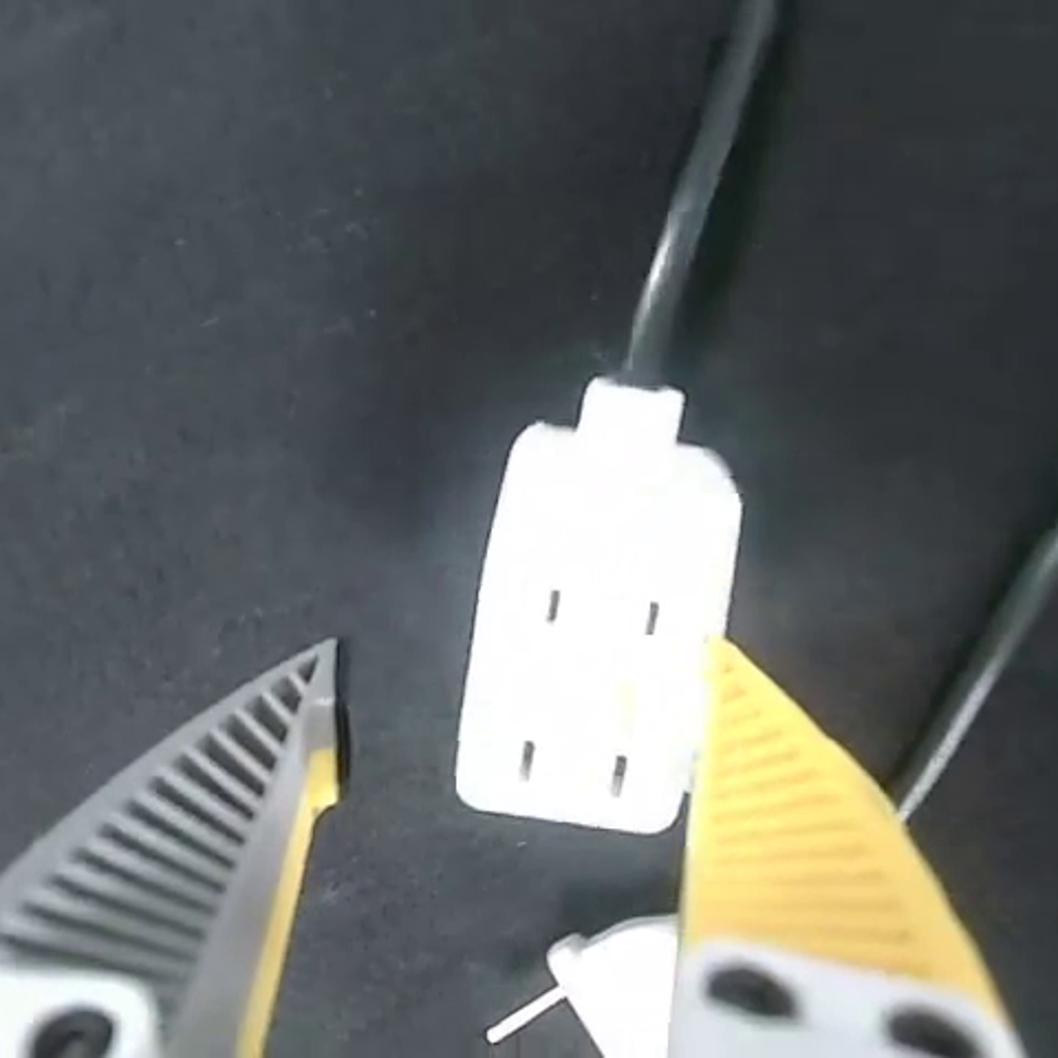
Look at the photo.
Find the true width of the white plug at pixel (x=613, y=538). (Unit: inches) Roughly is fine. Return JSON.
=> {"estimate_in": 1}
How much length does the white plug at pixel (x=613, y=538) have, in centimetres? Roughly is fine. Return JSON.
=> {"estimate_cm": 5}
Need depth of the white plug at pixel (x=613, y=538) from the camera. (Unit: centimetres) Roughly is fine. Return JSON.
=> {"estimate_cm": 12}
